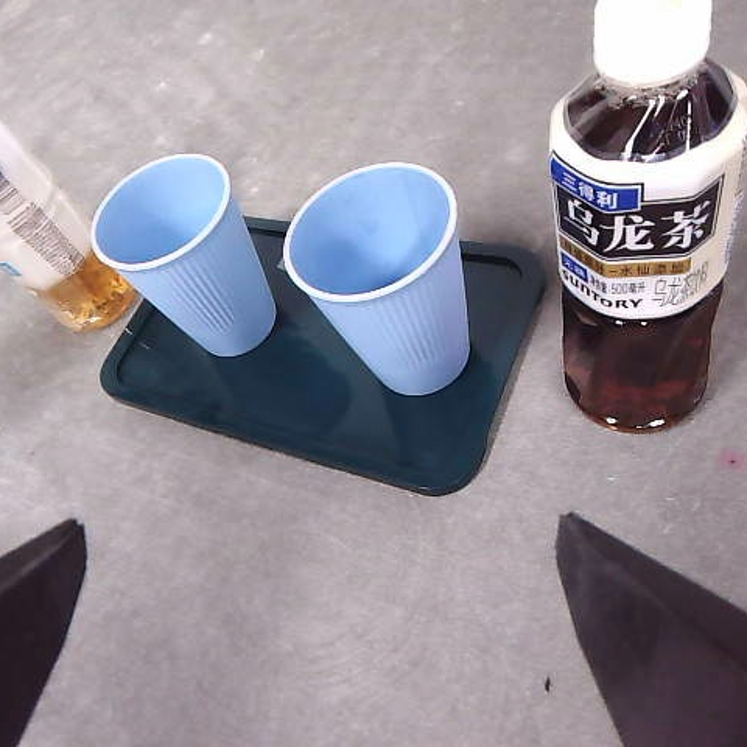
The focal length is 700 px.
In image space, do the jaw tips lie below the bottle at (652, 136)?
Yes.
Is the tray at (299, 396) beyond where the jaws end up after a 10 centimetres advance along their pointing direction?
yes
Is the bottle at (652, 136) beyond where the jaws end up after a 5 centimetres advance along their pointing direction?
yes
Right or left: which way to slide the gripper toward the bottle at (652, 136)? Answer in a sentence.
The bottle at (652, 136) is positioned to the gripper's right.
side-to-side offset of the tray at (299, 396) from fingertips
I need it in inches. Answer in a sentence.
Lining my fingers up with the tray at (299, 396) takes a sideways move of 0.5 inches to the left.
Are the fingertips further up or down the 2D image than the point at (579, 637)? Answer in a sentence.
The fingertips are further up in the 2D image.
